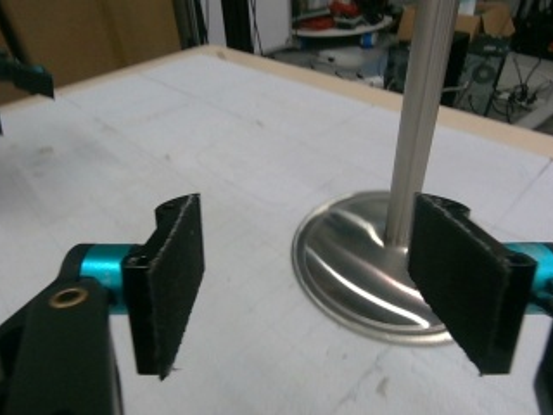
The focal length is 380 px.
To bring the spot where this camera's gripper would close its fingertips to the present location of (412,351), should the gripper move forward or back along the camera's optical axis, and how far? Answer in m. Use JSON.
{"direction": "forward", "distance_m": 0.096}

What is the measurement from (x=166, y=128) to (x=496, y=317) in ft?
1.455

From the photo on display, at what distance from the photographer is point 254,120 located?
460 mm

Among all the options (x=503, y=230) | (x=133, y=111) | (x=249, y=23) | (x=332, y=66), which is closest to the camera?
(x=503, y=230)

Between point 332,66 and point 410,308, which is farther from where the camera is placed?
point 332,66

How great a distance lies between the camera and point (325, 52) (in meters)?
2.612

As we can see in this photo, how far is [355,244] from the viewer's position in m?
0.267

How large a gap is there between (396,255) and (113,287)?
0.216 m

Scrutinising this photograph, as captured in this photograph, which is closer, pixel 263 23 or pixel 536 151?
pixel 536 151

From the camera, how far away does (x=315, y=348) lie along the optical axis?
0.706 feet

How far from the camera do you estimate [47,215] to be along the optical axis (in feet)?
1.102

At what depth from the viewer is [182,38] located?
2047mm

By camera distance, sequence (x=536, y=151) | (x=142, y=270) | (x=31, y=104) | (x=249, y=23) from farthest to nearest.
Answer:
(x=249, y=23) → (x=31, y=104) → (x=536, y=151) → (x=142, y=270)

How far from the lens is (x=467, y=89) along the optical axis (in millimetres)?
1586

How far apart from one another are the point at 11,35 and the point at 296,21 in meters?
1.818

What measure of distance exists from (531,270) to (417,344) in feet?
0.527

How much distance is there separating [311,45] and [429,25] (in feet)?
9.210

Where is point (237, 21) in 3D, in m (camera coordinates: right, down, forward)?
(-0.148, -0.706, 1.418)

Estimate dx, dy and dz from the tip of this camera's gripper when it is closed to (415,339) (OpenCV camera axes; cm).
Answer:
(7.2, 6.7, 9.8)

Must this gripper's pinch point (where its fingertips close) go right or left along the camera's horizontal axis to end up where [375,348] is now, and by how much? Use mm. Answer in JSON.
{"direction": "right", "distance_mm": 50}

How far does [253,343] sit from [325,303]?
0.052 m

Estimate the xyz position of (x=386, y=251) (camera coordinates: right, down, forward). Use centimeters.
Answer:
(7.4, 3.0, 25.7)

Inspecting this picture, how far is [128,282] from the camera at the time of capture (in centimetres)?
6.5

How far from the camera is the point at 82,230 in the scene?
31.4cm

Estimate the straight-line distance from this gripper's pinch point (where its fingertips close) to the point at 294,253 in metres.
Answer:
0.163

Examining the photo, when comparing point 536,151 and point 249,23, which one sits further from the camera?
point 249,23

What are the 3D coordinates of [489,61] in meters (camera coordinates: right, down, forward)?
(0.851, -0.583, 1.508)
